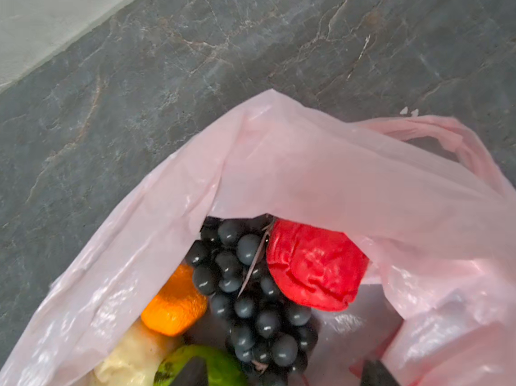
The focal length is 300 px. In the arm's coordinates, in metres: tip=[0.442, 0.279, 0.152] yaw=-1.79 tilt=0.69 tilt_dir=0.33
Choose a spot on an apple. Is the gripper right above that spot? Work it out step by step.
Apple: at (315, 264)
Going straight down, the gripper lands at: (339, 308)
Error right in the picture: about -0.012 m
Error up in the picture: about 0.023 m
Picture right, in the arm's axes = (cos(yaw), sin(yaw)) = (cos(-1.79), sin(-1.79)) = (-0.217, -0.976)
Picture up, in the arm's axes = (-sin(yaw), cos(yaw)) = (0.976, -0.217)
Move = error right * picture right + error up * picture up = -0.012 * (-0.217, -0.976) + 0.023 * (0.976, -0.217) = (0.025, 0.007) m
Target = tip + move = (0.442, 0.279) + (0.025, 0.007) = (0.467, 0.286) m
Length of the move = sqrt(0.025^2 + 0.007^2) = 0.026 m
Lined up (within 0.02 m)? 0.026 >= 0.02, so no
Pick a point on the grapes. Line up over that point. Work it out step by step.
Grapes: at (249, 304)
Going straight down, the gripper lands at: (339, 308)
Error right in the picture: about -0.065 m
Error up in the picture: about -0.006 m
Picture right, in the arm's axes = (cos(yaw), sin(yaw)) = (cos(-1.79), sin(-1.79)) = (-0.217, -0.976)
Picture up, in the arm's axes = (-sin(yaw), cos(yaw)) = (0.976, -0.217)
Move = error right * picture right + error up * picture up = -0.065 * (-0.217, -0.976) + (-0.006) * (0.976, -0.217) = (0.008, 0.065) m
Target = tip + move = (0.442, 0.279) + (0.008, 0.065) = (0.450, 0.344) m
Length of the move = sqrt(0.008^2 + 0.065^2) = 0.065 m
Lined up before the move (within 0.02 m)? 0.065 >= 0.02, so no
